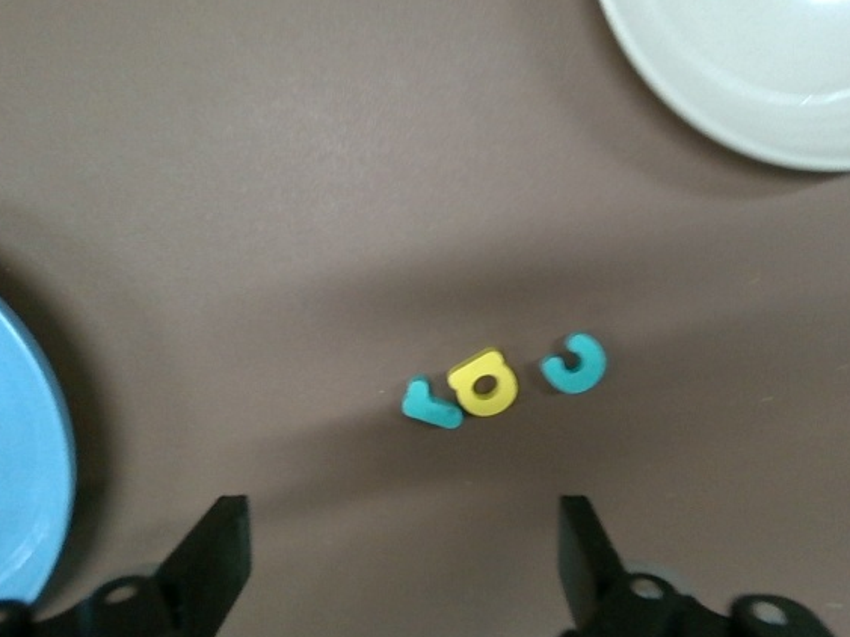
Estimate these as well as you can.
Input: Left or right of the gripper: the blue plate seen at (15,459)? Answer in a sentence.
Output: Compared with the jaws, the blue plate is off to the left.
